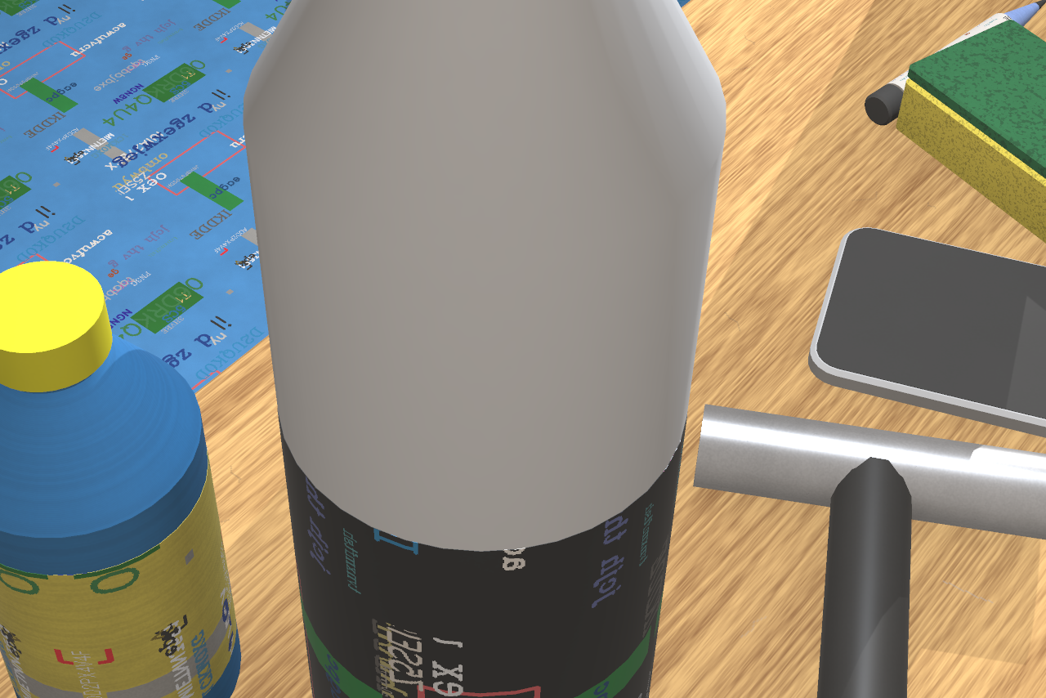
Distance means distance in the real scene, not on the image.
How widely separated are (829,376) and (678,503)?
2.94 inches

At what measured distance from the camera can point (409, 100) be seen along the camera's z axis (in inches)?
10.89

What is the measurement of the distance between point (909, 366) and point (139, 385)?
0.278 metres

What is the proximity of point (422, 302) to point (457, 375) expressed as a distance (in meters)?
0.018

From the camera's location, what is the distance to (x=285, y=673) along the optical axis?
19.67 inches

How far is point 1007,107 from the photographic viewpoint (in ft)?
2.097

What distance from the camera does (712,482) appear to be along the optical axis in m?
0.538

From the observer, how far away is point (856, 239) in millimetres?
622

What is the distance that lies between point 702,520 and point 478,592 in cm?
20.4

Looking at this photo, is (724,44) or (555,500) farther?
(724,44)

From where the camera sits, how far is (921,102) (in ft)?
2.160

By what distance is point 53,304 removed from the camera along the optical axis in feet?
1.293

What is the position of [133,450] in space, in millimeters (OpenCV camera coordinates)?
(-92, 24, 408)

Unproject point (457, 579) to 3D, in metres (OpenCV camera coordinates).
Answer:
(-0.013, 0.046, 0.346)

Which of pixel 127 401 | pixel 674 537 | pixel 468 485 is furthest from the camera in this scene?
pixel 674 537

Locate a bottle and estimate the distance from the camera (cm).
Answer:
[103,507], 40.5 cm

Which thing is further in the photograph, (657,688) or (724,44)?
(724,44)

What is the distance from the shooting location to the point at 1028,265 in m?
0.615
